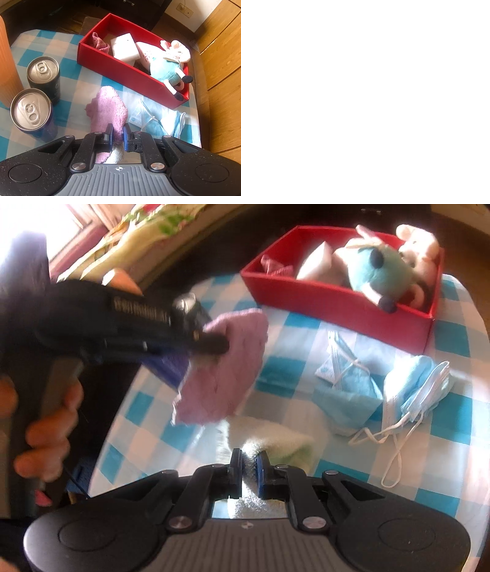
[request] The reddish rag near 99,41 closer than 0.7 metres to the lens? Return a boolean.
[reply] true
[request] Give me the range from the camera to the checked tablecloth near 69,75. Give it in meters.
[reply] 0.285
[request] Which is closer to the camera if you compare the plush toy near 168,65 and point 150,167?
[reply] point 150,167
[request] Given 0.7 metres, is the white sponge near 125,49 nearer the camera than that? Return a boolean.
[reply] true
